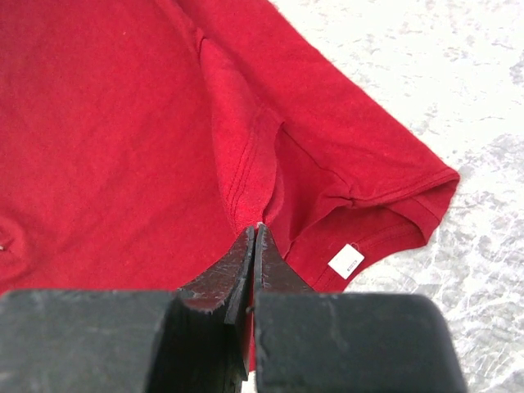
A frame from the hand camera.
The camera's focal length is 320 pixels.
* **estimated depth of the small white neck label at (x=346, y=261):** 29cm
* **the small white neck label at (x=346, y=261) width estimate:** 3cm
